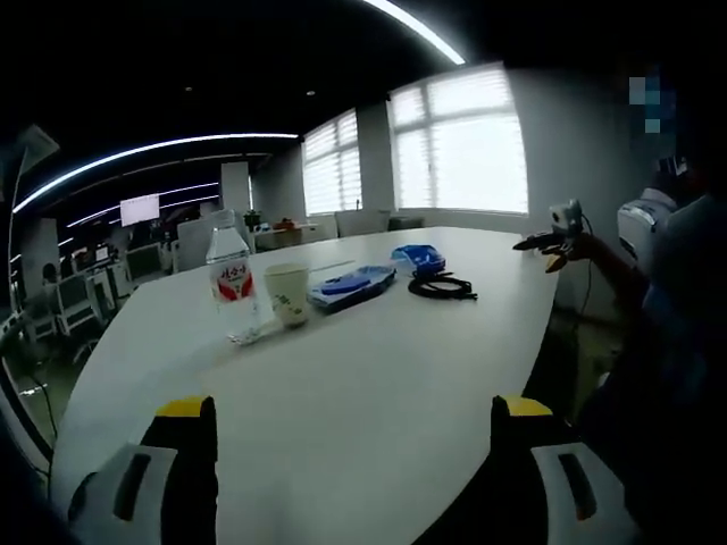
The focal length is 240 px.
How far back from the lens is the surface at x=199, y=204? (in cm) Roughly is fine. The surface at x=199, y=204 sits about 489 centimeters away.
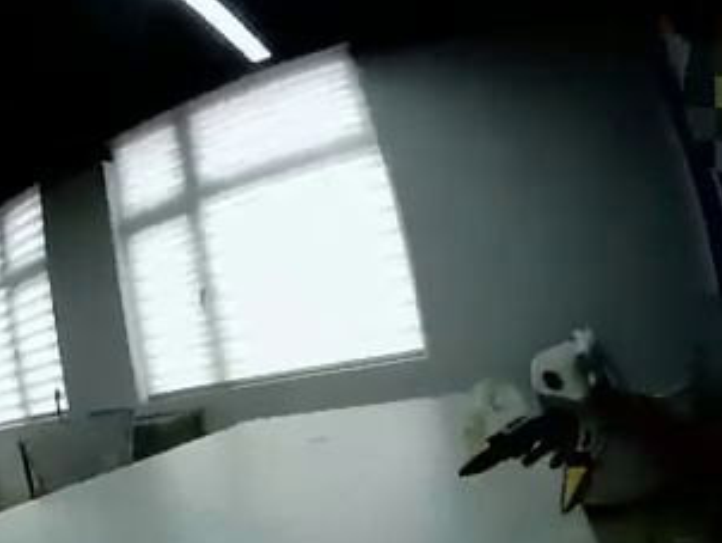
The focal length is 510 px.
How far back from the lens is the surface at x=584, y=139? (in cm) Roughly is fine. The surface at x=584, y=139 sits about 233 centimeters away.
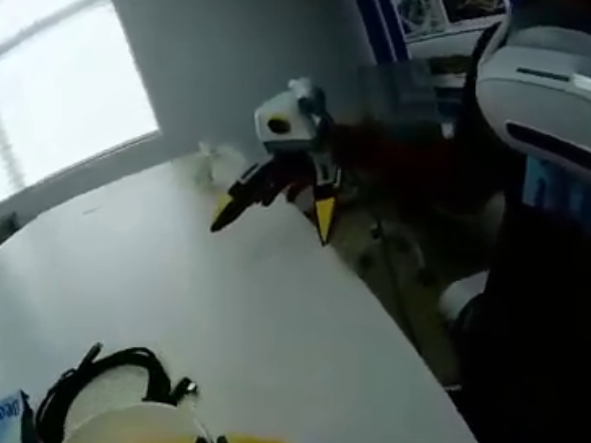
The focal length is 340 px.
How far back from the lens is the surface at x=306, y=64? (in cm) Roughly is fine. The surface at x=306, y=64 sits about 217 centimeters away.
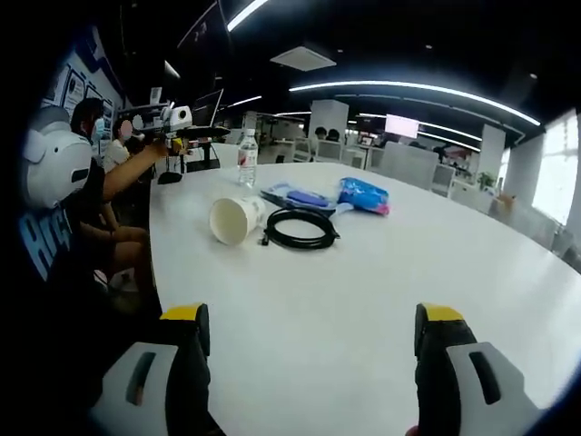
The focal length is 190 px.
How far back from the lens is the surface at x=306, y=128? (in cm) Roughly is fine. The surface at x=306, y=128 sits about 466 centimeters away.
